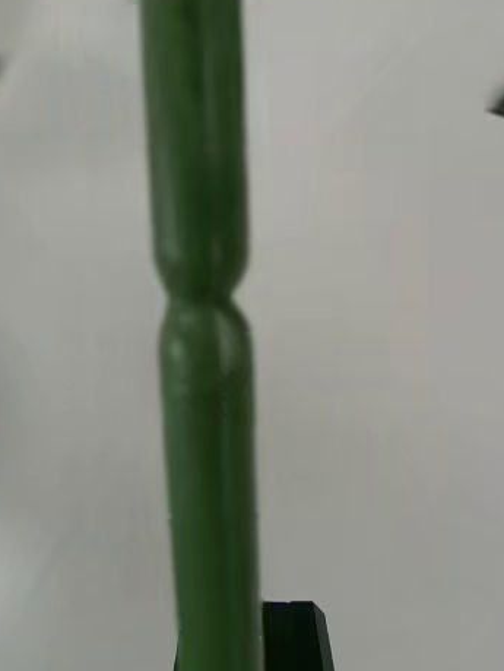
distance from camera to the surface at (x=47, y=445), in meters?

Around 0.504 meters

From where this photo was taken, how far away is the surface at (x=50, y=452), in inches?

Around 19.7 inches

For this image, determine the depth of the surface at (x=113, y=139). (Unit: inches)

Around 21.6 inches

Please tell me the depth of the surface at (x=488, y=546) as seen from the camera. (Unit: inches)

Around 12.8 inches

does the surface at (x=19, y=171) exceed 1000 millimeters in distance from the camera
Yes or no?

No

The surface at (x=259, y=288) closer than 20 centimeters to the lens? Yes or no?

No

